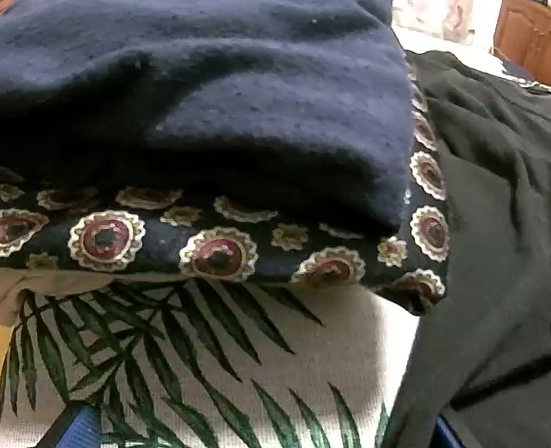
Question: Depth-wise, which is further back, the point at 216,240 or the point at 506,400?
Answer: the point at 506,400

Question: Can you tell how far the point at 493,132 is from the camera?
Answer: 210mm

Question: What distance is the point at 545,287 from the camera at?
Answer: 141mm

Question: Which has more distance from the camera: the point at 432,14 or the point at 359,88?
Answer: the point at 432,14

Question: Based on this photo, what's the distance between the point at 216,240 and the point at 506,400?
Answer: 106mm

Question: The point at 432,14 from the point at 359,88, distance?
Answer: 2175mm

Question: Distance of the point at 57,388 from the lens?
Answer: 116mm

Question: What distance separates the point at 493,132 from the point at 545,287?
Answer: 104mm

